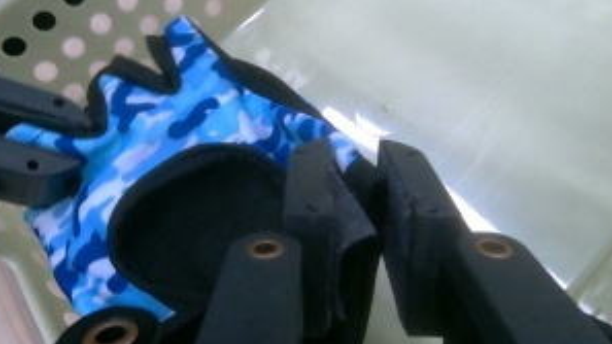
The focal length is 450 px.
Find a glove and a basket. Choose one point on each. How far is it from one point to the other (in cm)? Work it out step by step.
Glove: pixel (202, 126), depth: about 11.7 cm
Basket: pixel (512, 33), depth: about 19.1 cm
Gap in the image plane: about 12.2 cm
Depth gap = 19.1 - 11.7 = 7.4 cm
Distance = sqrt(gap in the image plane^2 + depth gap^2) = sqrt(12.2^2 + 7.4^2) = 14.3 cm
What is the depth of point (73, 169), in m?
0.107
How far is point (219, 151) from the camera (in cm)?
11.0
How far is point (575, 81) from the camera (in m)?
0.175
